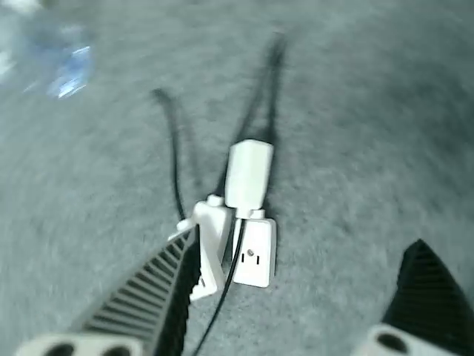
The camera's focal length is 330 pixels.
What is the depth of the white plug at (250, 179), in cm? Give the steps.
Actual size ≈ 3.2 cm
Edge pixels: (226, 175), (267, 182)
Size in the image = √((267 - 226)² + (182 - 175)²) = 42 px
Distance = focal length × actual size / size in the image = 330 × 3.2 / 42 = 25.1 cm
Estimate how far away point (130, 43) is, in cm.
29.5
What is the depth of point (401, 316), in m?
0.083
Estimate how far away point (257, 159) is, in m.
0.232
